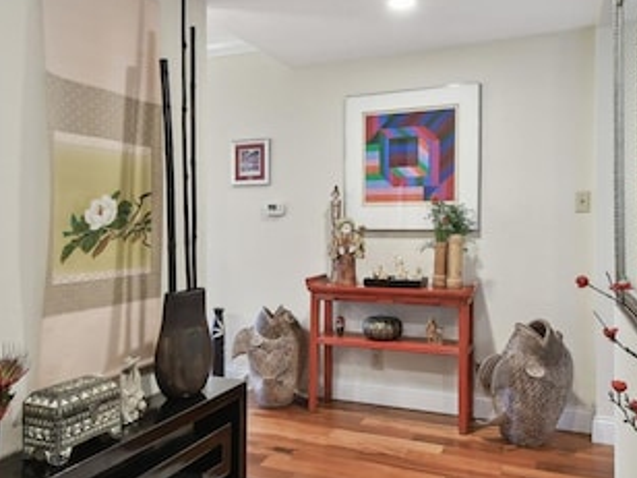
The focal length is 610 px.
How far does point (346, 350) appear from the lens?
167 inches

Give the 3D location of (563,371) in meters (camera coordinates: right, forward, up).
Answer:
(1.33, 3.40, -0.72)

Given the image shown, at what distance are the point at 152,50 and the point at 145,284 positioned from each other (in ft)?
3.20

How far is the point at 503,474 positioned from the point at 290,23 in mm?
2558

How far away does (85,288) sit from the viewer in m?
2.19

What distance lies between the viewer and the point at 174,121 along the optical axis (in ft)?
8.82

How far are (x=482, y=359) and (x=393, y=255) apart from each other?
852 millimetres

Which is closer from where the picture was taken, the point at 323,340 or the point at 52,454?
the point at 52,454

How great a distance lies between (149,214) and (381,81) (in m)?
2.12

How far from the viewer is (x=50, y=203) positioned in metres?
2.04

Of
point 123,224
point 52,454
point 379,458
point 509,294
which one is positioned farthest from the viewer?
point 509,294

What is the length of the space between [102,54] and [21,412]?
1.28 metres

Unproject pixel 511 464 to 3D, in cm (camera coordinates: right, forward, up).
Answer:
(98, 317, -115)

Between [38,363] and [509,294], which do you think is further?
[509,294]

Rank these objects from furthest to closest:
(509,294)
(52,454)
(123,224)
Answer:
(509,294)
(123,224)
(52,454)

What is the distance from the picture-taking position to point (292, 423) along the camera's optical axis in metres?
3.78

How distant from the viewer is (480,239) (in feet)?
12.7

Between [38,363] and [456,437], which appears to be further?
[456,437]

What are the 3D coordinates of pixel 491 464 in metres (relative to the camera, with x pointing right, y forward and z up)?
(0.87, 3.17, -1.15)

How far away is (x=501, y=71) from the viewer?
3.77 meters

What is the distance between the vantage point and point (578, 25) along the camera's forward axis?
11.5 ft

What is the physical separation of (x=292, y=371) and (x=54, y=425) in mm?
2378

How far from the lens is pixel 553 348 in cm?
341
